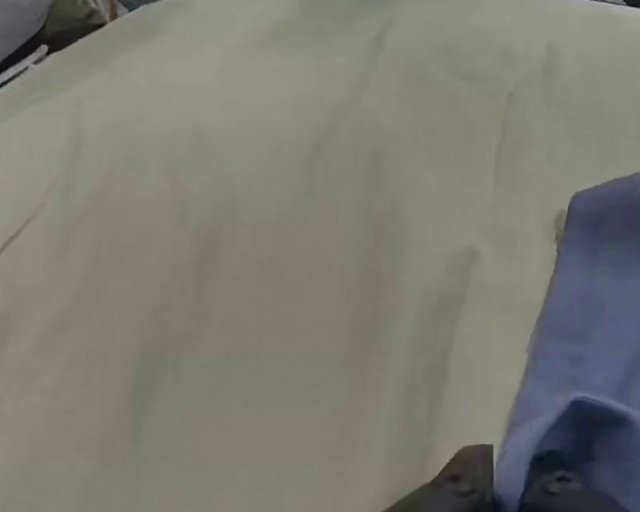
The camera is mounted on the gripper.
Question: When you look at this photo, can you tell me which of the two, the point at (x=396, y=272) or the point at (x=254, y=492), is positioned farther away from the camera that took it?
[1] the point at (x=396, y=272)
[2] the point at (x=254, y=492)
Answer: [1] the point at (x=396, y=272)

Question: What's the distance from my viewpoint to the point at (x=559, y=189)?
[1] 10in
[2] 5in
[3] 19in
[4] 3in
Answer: [1] 10in

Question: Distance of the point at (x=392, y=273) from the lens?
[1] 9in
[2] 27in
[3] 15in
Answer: [1] 9in

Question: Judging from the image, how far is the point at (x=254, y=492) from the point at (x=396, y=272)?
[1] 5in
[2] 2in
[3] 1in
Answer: [1] 5in

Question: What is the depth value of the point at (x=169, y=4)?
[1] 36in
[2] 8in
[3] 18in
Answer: [1] 36in

